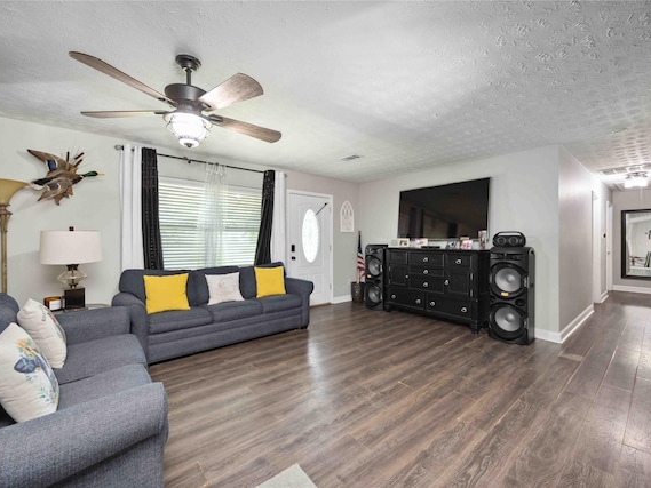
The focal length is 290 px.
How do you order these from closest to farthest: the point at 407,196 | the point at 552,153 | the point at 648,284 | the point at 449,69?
1. the point at 449,69
2. the point at 552,153
3. the point at 407,196
4. the point at 648,284

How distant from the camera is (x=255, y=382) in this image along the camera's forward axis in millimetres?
2579

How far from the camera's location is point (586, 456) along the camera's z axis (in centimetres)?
165

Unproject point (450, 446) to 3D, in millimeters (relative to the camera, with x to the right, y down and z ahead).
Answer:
(764, 1235, 1754)

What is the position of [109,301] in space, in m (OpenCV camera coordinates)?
(-2.56, 0.68, 3.55)

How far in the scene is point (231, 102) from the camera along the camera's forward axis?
6.34ft

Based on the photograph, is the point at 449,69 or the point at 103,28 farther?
the point at 449,69

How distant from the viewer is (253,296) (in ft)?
13.2

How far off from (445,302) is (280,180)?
322 centimetres

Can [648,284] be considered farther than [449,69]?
Yes

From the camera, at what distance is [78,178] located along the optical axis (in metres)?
3.28

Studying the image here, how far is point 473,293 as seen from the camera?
3879mm

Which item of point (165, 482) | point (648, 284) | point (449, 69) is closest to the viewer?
point (165, 482)

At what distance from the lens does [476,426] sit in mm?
1927

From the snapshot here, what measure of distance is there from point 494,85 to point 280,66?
5.34 ft

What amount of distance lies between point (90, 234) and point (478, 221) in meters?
4.72

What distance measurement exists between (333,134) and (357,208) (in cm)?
300

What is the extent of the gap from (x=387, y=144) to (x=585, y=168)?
10.8 feet

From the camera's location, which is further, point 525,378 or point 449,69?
point 525,378

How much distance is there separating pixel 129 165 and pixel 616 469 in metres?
4.96

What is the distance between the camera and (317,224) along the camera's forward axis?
555 centimetres

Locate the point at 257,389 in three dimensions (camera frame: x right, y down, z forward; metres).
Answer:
(-0.56, 1.21, 2.45)

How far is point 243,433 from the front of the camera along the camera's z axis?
6.26ft
